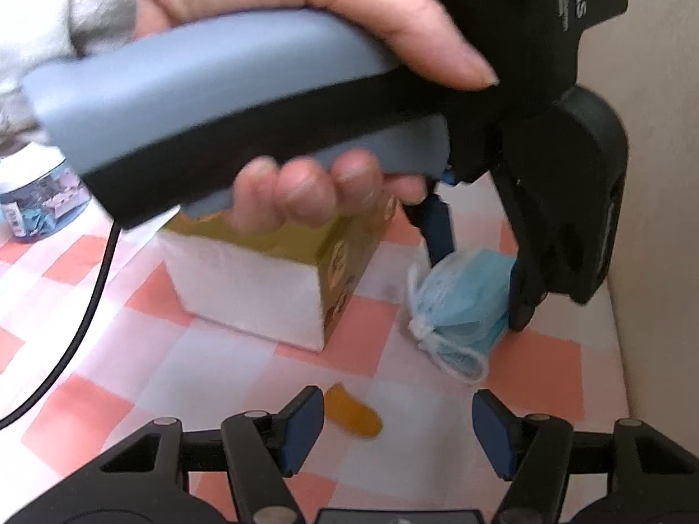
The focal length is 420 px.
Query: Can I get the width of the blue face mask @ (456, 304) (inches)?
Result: 2.1
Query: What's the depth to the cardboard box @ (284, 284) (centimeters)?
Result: 18.6
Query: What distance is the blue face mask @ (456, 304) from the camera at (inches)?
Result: 8.4
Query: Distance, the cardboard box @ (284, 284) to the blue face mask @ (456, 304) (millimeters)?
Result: 87
